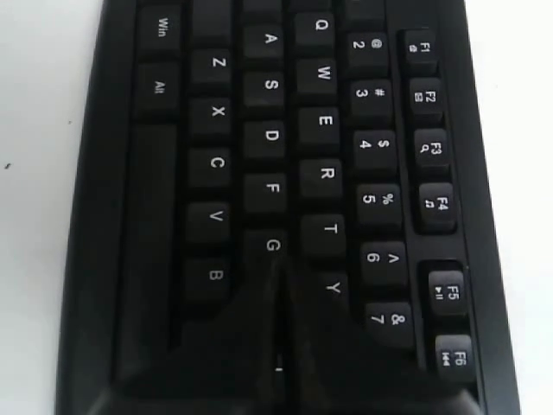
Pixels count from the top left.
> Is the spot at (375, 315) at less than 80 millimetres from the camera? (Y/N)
N
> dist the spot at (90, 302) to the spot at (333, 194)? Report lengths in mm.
Approximately 88 millimetres.
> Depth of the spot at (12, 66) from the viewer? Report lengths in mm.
Maybe 180 millimetres.
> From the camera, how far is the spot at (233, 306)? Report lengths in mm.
Roughly 86 millimetres.
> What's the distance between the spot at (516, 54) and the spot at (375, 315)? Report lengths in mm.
Estimated: 126 millimetres.
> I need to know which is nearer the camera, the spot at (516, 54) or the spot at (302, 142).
It's the spot at (302, 142).
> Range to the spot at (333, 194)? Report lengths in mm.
144 millimetres from the camera.
